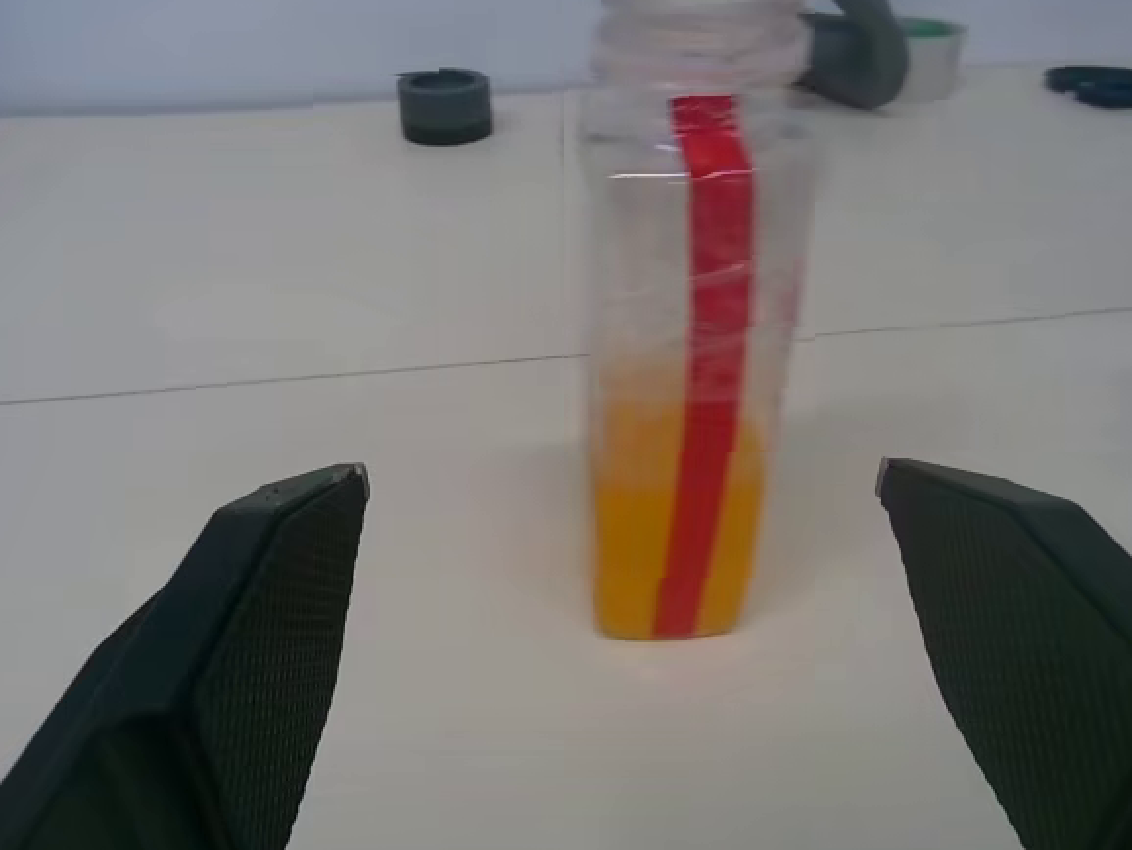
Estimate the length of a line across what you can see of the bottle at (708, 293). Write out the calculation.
Actual span ≈ 4.2 cm
Edge pixels: (594, 296), (799, 291)
Span in pixels = √((799 - 594)² + (296 - 291)²) = 205 px
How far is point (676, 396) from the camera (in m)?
0.165
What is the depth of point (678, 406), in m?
0.166
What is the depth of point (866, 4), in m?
0.520
